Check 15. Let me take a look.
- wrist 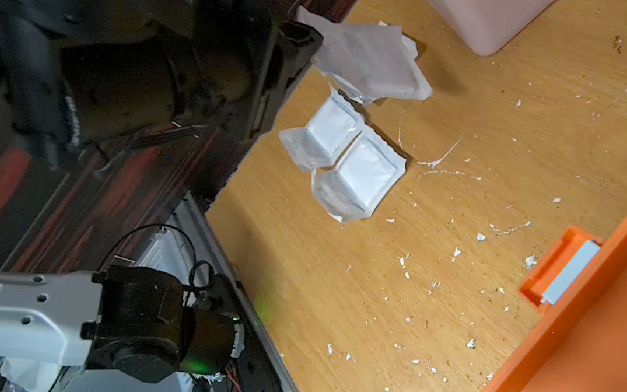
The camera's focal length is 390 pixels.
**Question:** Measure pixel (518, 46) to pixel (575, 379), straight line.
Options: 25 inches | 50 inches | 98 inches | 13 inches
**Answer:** 13 inches

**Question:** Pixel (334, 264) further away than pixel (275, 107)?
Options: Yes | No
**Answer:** Yes

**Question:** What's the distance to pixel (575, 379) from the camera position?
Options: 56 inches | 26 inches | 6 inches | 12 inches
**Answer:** 6 inches

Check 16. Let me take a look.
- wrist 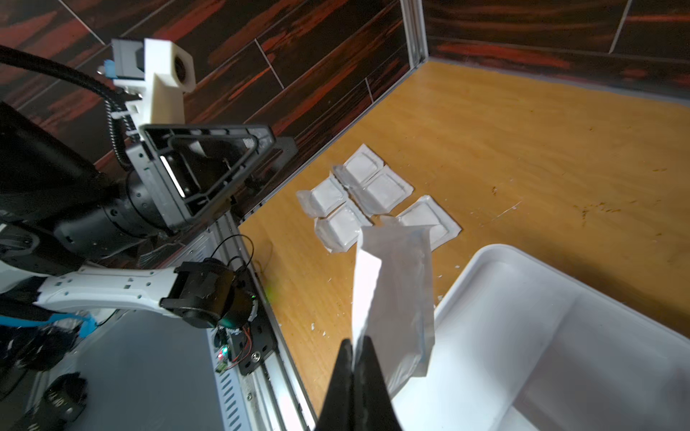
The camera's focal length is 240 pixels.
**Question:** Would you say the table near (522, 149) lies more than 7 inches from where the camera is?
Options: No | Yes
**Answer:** Yes

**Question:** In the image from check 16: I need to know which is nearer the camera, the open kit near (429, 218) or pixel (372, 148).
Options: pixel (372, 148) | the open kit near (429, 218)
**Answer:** the open kit near (429, 218)

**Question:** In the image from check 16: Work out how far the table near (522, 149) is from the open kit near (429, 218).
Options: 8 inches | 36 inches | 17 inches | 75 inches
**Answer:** 8 inches

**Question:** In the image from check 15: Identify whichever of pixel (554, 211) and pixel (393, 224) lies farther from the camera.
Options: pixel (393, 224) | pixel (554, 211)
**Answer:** pixel (393, 224)

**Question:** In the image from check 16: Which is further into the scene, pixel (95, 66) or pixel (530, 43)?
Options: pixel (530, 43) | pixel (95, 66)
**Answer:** pixel (530, 43)

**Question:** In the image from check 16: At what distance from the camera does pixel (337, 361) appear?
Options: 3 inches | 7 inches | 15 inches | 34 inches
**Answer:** 3 inches

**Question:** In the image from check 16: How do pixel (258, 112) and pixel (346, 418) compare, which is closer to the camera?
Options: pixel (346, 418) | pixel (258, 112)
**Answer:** pixel (346, 418)

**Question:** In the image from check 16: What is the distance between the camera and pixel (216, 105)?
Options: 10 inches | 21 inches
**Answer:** 21 inches

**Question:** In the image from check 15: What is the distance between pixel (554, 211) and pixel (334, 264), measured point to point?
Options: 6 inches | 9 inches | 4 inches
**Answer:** 9 inches

